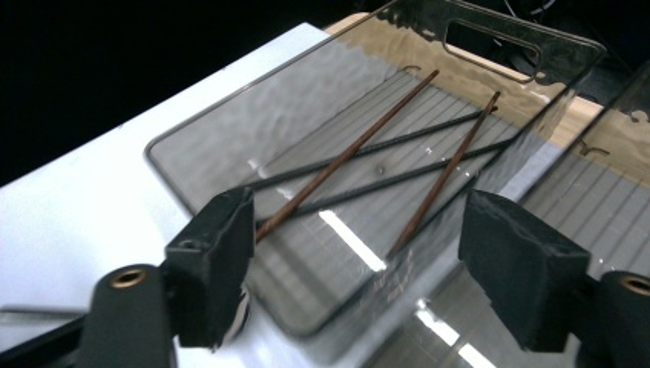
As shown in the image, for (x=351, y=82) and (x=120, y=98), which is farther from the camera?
(x=120, y=98)

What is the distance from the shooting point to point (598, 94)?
1178 millimetres

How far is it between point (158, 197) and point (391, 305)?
0.678 ft

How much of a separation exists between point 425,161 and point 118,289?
0.238 m

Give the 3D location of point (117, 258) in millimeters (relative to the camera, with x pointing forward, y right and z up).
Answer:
(249, -156, -55)

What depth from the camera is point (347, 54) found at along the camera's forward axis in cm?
27.6

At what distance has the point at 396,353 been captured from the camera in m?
0.188

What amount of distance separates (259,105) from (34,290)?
214 mm

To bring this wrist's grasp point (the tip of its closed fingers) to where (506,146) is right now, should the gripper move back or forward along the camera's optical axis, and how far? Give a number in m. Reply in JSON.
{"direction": "forward", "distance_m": 0.058}

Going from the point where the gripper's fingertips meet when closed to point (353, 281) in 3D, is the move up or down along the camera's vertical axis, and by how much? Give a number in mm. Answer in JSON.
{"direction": "down", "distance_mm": 54}

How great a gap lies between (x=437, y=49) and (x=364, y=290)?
0.258 metres

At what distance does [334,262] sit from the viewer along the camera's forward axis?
22.4cm

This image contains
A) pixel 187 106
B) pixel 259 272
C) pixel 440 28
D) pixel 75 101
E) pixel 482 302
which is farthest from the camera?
pixel 75 101

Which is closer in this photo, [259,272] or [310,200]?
[259,272]

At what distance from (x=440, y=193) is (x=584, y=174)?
0.107 meters

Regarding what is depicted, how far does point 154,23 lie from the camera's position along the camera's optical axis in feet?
1.779

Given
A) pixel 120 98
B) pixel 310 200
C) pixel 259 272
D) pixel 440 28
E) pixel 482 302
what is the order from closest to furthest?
pixel 482 302 → pixel 259 272 → pixel 310 200 → pixel 440 28 → pixel 120 98

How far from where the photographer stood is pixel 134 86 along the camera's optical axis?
55.5cm

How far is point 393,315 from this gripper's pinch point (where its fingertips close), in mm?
117

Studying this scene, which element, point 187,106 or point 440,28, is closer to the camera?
point 440,28

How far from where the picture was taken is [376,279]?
0.453ft

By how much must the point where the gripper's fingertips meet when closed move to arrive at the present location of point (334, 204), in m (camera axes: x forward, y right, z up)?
(0.139, -0.001, -0.007)

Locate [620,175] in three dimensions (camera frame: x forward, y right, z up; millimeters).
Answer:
(239, 214, 7)

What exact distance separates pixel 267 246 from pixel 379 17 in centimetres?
20.7

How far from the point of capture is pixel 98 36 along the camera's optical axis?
19.28 inches

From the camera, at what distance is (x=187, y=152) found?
0.739ft

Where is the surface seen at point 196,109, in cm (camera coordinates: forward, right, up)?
(34.4, -13.1, 7.8)
